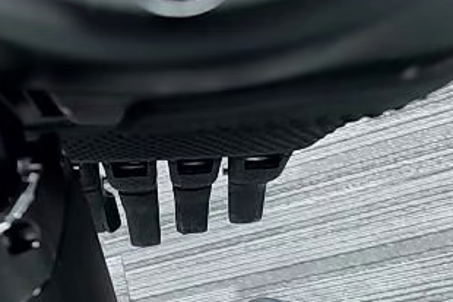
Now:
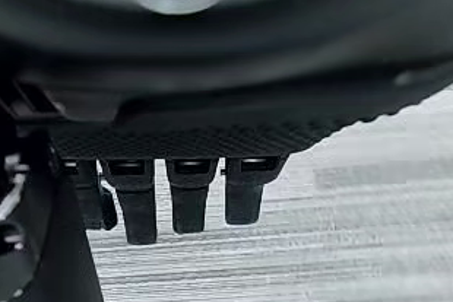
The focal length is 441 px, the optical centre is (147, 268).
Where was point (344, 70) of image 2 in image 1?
on the gripper
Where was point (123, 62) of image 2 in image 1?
on the gripper
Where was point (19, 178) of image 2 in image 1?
on the gripper
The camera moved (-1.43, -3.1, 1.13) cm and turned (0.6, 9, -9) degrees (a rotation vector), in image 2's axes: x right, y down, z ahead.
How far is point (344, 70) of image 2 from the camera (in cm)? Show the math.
Same point in image 1: it moves with the camera, so can't triangulate
Estimated depth ~ 5.4 cm
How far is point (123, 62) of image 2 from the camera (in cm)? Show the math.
Same point in image 1: it moves with the camera, so can't triangulate
Estimated depth ~ 5.0 cm
